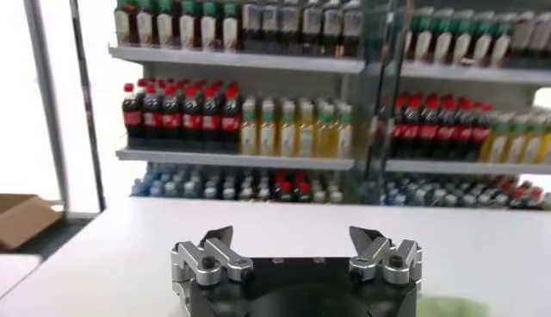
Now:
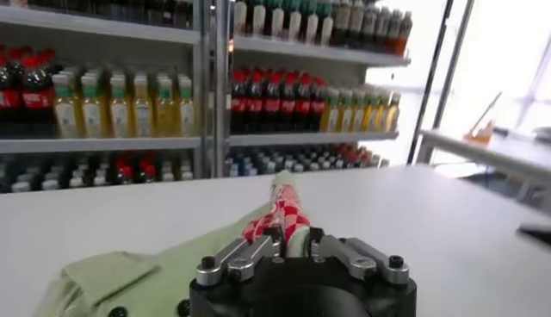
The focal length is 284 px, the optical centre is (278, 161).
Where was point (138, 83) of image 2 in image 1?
[305, 110]
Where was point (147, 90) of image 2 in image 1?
[312, 115]
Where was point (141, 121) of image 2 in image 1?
[304, 143]
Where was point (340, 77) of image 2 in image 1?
[500, 100]
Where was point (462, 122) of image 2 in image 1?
out of view
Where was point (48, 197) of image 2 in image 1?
[279, 209]
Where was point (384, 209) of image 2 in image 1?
out of view
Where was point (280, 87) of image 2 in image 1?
[438, 112]
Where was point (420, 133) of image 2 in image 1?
out of view
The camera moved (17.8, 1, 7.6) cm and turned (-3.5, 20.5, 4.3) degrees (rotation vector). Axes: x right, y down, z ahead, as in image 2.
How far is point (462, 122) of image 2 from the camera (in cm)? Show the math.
Match in image 1: out of view, so can't triangulate
Depth ~ 257.4 cm
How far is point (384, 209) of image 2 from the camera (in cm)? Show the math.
Match in image 1: out of view, so can't triangulate
Depth ~ 54.0 cm
